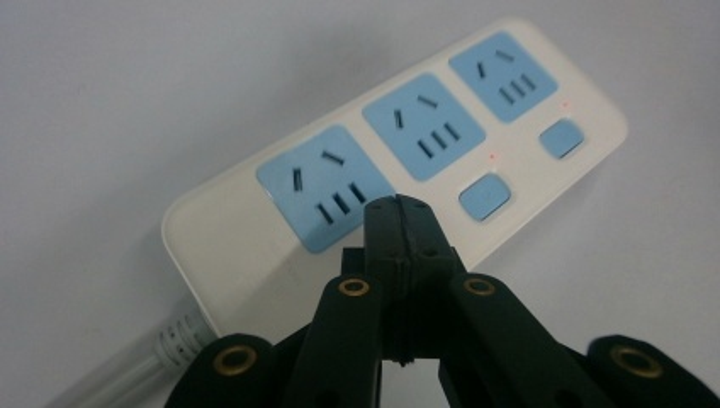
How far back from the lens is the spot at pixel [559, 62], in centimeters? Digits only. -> 15.1
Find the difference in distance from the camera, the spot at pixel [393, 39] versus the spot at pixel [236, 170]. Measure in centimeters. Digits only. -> 6.5
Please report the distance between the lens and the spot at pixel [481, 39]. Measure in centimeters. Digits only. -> 14.9
